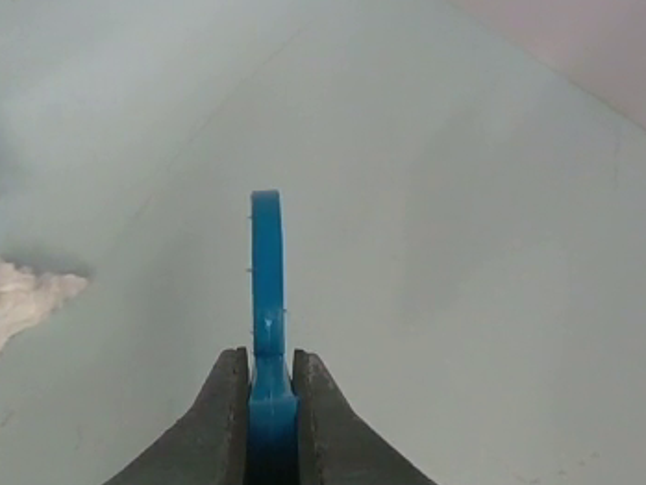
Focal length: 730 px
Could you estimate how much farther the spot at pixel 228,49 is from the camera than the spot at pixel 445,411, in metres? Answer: About 0.098 metres.
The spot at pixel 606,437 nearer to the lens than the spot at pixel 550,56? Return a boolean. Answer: True
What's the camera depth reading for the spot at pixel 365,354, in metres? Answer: About 0.442 metres.
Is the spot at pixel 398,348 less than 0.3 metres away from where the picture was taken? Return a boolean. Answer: False
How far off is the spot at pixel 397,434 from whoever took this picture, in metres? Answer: About 0.422 metres.
